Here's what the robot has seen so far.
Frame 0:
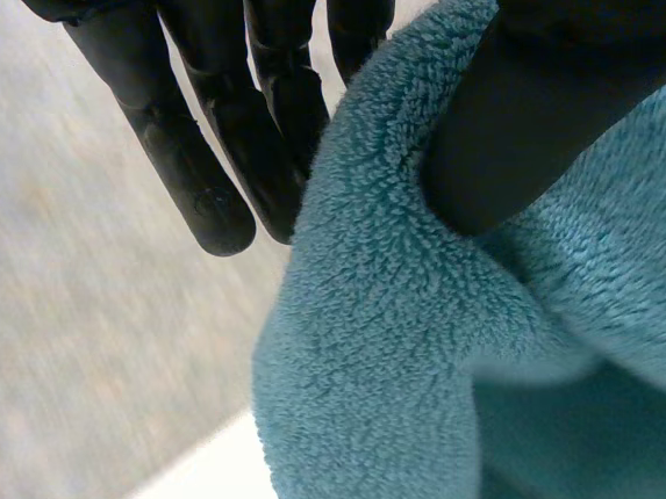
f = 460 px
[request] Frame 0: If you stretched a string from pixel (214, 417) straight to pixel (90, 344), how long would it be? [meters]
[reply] 0.198 m.
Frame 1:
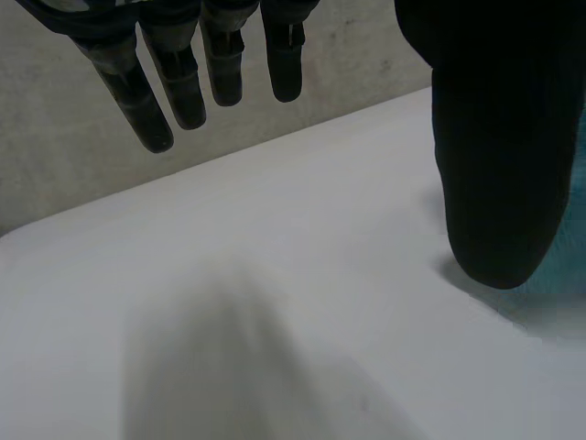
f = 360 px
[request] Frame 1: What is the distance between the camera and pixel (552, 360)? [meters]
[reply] 0.163 m.
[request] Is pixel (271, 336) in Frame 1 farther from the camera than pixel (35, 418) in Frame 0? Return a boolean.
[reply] False
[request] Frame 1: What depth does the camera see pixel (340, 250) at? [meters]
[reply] 0.284 m.
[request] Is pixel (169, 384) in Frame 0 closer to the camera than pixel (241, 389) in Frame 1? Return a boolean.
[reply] False
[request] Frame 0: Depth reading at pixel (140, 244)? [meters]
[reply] 0.639 m.
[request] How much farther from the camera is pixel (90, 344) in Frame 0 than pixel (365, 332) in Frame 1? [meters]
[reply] 0.413 m.
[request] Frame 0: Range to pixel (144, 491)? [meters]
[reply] 0.621 m.
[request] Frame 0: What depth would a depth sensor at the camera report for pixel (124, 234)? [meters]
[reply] 0.634 m.
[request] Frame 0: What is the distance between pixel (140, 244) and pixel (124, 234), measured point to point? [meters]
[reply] 0.023 m.
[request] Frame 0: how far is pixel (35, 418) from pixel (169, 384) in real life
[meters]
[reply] 0.164 m.
